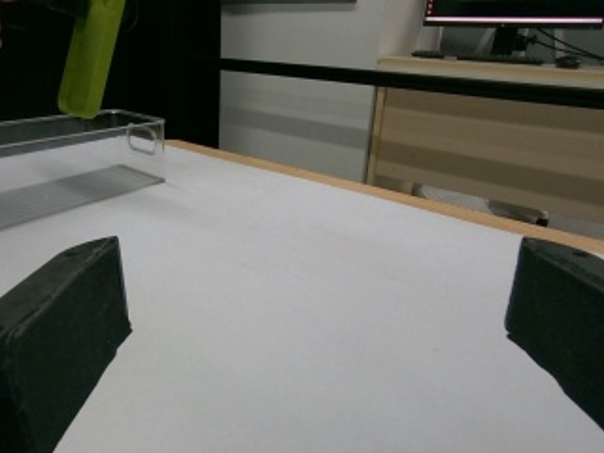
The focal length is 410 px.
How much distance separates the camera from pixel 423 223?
0.421m

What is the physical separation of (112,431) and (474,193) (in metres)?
1.464

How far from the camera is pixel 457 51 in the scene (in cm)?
201.3

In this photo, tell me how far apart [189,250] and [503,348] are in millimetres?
236

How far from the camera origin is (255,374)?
216 millimetres

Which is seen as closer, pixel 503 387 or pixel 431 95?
pixel 503 387

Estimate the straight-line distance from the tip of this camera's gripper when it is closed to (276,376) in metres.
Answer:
0.127

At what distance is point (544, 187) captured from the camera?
1342 mm

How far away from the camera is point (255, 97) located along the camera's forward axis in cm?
174.7

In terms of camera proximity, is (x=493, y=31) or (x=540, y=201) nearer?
(x=540, y=201)

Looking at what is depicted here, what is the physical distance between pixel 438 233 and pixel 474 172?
1.146m

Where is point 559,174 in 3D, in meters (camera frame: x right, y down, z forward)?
(0.793, -0.160, 1.308)

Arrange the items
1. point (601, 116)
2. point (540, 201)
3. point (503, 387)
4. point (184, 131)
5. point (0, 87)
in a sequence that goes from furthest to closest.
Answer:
point (184, 131) > point (540, 201) > point (601, 116) > point (0, 87) > point (503, 387)

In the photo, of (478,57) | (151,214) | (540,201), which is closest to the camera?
(151,214)

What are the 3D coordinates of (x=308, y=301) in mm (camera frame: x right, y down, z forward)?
(4, 51, 282)

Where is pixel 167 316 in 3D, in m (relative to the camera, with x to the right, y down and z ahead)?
(-0.086, 0.057, 0.255)

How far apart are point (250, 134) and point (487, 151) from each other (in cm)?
96.4

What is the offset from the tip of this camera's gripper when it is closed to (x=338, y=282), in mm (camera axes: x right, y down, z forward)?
(24, 35, 194)

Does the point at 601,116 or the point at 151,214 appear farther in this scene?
the point at 601,116

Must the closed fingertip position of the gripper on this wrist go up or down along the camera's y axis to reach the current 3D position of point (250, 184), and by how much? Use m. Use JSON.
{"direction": "up", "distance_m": 0.058}

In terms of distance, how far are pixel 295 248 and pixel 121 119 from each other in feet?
0.974

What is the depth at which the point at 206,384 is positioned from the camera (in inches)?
8.15

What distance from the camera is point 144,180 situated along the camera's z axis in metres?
0.463

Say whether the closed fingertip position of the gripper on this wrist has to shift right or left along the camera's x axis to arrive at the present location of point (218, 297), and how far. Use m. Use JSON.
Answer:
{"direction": "left", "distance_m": 0.060}

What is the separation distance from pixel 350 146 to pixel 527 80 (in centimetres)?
61.0

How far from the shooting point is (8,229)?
346 mm

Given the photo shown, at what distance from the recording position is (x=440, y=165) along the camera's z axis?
148.5 centimetres
